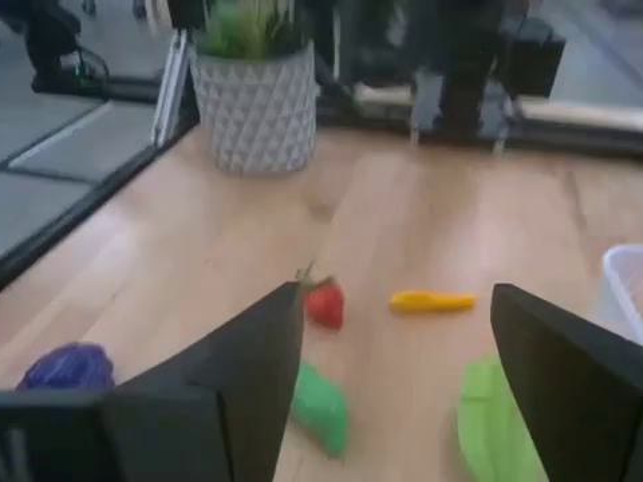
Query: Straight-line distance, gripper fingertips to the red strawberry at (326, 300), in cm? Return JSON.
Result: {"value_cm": 20.8}
